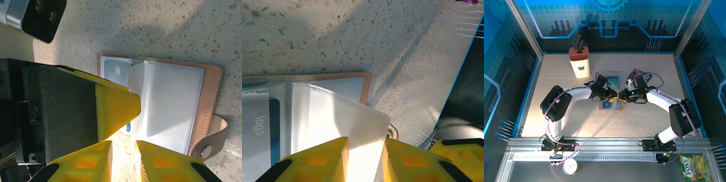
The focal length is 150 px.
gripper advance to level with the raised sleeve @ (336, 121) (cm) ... 1.0
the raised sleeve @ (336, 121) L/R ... left
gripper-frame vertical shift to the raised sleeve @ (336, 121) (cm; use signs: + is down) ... -1.0
